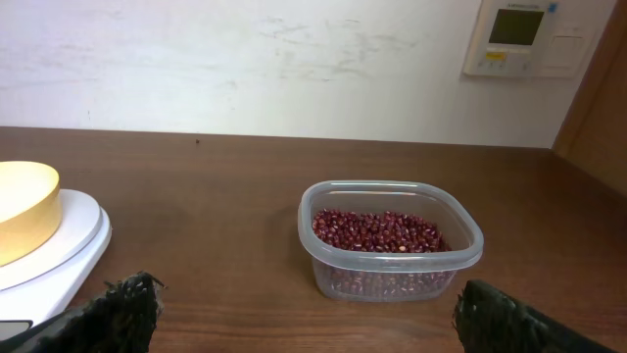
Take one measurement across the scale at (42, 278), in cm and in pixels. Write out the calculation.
True size ≈ 5.2 cm
Opposite edges: (27, 254), (75, 291)
Size in the image = √((75 − 27)² + (291 − 254)²) = 61 px
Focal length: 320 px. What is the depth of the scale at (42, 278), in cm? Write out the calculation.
Depth = focal length × true size ÷ size in the image = 320 × 5.2 ÷ 61 = 27.3 cm
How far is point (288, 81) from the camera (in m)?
0.575
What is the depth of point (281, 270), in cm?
32.6
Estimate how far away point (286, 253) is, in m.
0.348
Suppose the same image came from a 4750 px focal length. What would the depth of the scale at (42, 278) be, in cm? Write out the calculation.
Depth = focal length × true size ÷ size in the image = 4750 × 5.2 ÷ 61 = 404.9 cm
